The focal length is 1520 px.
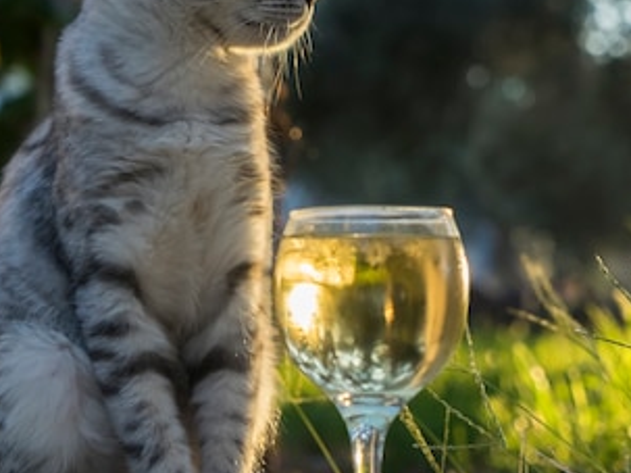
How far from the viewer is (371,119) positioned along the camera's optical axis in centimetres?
1634

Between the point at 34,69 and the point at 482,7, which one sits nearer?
the point at 34,69

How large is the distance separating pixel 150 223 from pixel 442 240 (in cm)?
87

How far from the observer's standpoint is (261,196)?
2.58 meters

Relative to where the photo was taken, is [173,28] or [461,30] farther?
[461,30]

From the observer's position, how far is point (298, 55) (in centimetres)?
294

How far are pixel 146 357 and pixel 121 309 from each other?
91 mm

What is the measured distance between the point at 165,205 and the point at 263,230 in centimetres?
19

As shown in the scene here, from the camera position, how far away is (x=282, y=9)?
2.68m

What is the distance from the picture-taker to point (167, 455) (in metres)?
2.47

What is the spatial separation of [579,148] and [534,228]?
133 cm

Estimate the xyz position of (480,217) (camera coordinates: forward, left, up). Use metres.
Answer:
(19.59, -2.13, 0.24)

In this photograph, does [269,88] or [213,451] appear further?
[269,88]

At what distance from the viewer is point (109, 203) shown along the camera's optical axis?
8.14 ft

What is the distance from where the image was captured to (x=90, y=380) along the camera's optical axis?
256cm

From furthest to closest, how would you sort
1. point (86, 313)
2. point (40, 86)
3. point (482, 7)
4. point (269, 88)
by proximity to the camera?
1. point (482, 7)
2. point (40, 86)
3. point (269, 88)
4. point (86, 313)

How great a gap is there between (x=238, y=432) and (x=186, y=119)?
1.76ft

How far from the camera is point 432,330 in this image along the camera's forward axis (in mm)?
1701

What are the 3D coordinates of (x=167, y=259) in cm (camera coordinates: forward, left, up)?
(253, 24, -4)

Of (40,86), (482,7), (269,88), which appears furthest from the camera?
(482,7)

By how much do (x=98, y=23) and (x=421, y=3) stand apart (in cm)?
1338

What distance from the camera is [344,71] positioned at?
15.8 m

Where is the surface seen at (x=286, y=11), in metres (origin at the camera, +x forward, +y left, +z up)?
(2.68, 0.05, 0.40)
